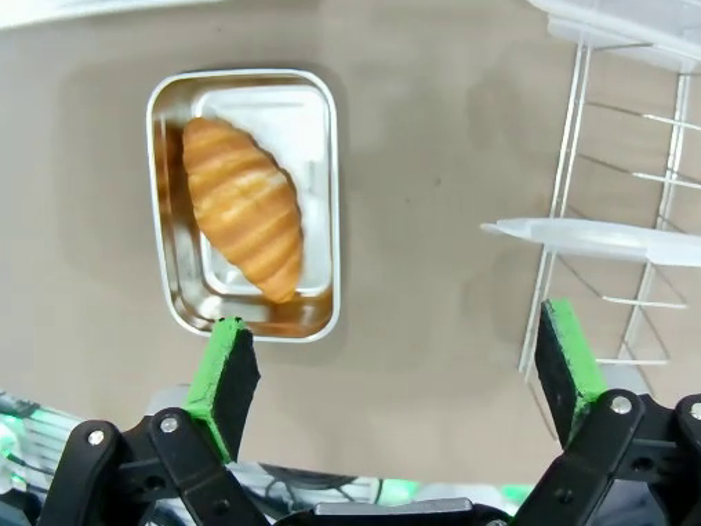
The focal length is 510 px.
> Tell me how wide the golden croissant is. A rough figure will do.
Approximately 70 millimeters
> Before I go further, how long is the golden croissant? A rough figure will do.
Approximately 126 millimeters
